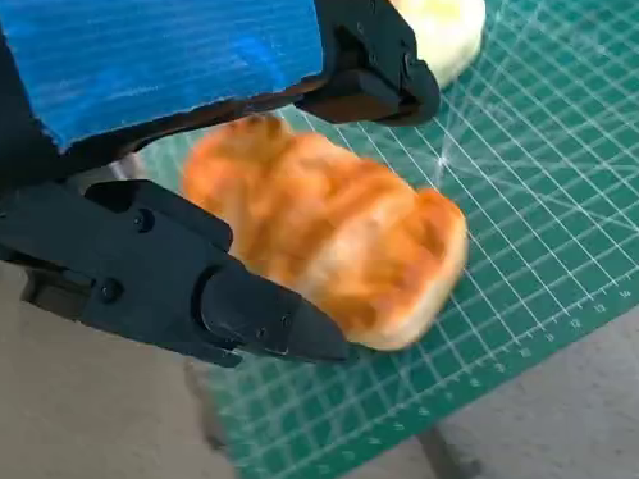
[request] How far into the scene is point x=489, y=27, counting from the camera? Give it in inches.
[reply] 9.4in
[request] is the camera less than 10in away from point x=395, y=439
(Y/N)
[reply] Y
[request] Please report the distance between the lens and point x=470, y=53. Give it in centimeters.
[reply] 21.8cm
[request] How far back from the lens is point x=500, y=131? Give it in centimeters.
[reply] 20.8cm
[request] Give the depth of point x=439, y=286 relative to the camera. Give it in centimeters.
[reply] 15.6cm
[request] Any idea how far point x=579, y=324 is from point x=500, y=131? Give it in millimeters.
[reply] 87mm
